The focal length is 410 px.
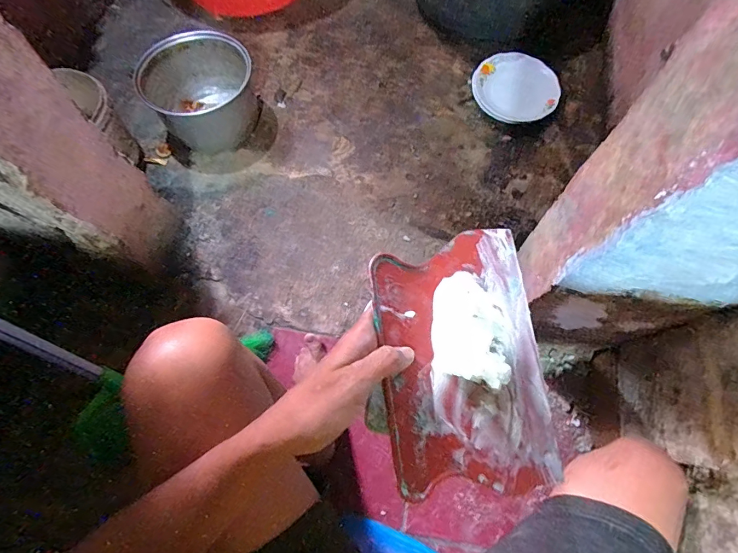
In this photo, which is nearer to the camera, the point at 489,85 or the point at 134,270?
the point at 134,270

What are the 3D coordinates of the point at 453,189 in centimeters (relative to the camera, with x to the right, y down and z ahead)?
(19.9, -20.4, 96.3)

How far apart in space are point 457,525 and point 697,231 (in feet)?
1.962

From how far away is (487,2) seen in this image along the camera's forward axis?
107.1cm

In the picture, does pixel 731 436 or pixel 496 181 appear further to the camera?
pixel 496 181

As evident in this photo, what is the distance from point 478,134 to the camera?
1.019 meters

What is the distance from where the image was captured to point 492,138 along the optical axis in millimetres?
1015

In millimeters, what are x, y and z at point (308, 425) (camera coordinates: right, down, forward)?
(-39, 96, 267)

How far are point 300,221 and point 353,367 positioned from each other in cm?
66.3

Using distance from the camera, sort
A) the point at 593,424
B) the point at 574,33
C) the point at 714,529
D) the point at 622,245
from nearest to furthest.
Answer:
the point at 622,245 → the point at 714,529 → the point at 593,424 → the point at 574,33

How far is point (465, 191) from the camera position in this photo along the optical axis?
3.156ft

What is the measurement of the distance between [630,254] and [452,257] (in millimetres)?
183

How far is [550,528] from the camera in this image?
1.624 feet

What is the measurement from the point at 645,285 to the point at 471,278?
0.246 metres

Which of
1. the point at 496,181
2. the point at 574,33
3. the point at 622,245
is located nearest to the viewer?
the point at 622,245

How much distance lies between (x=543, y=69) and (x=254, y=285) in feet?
2.873

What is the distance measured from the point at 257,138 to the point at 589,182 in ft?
2.566

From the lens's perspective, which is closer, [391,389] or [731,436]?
[391,389]

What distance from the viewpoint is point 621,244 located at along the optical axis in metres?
0.382

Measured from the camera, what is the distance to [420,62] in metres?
1.108

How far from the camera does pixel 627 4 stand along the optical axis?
3.164 feet

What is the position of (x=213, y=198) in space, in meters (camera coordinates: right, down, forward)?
(-0.348, -0.176, 0.930)

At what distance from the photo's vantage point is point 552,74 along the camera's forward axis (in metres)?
1.012
